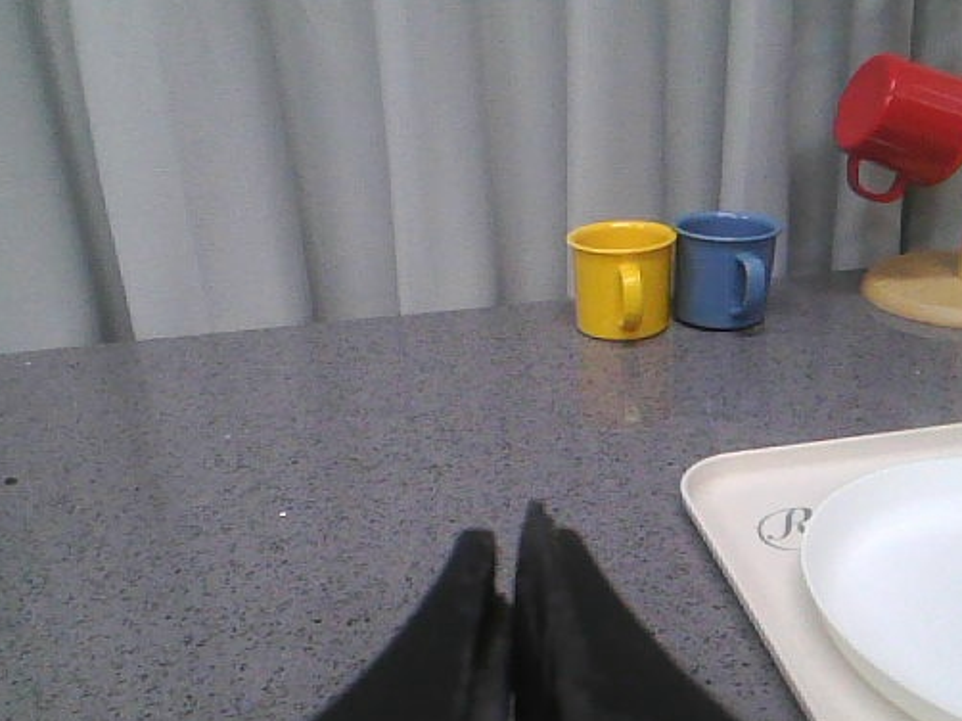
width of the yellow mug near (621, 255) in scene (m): 0.066
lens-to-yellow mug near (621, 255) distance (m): 0.626
